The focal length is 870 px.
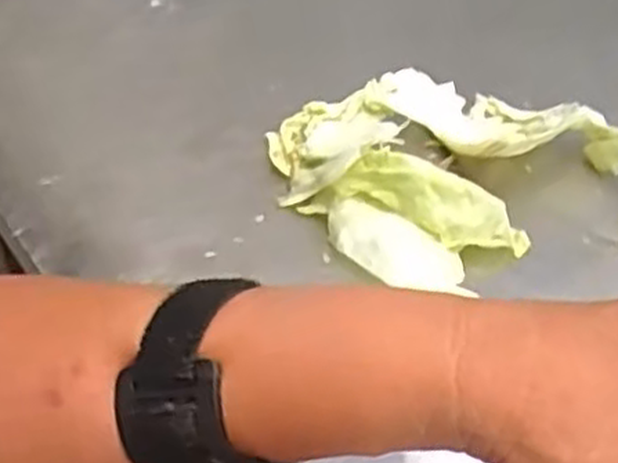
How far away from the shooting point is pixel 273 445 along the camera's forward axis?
264 millimetres

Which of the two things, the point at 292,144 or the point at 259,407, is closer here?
the point at 259,407

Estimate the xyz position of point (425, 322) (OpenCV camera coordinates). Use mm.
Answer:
(34, 27, 255)

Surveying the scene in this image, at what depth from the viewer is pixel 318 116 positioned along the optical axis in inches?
21.34

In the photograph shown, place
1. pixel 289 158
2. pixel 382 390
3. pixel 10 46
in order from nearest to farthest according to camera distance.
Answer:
pixel 382 390 → pixel 289 158 → pixel 10 46

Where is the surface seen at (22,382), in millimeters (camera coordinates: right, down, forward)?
(-88, 47, 274)

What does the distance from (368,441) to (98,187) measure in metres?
0.288

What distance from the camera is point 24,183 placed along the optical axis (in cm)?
49.7

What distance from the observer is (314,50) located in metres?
0.609

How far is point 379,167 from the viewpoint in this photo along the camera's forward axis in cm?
47.0

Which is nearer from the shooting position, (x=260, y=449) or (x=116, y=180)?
(x=260, y=449)

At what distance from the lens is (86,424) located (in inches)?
10.66

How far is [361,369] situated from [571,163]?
0.342 metres

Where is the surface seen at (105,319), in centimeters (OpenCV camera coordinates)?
(-6.4, 2.8, 28.1)

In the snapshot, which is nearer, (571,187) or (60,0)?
(571,187)

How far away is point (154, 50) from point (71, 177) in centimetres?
15.2

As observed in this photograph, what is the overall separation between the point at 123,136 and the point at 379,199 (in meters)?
0.167

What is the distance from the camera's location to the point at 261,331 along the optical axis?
26.5cm

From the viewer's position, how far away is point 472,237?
0.459 m

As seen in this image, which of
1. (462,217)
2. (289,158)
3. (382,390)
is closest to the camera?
(382,390)

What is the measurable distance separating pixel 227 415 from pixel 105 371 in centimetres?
4.1

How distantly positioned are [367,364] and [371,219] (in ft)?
0.721

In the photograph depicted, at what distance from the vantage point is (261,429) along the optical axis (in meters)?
0.262
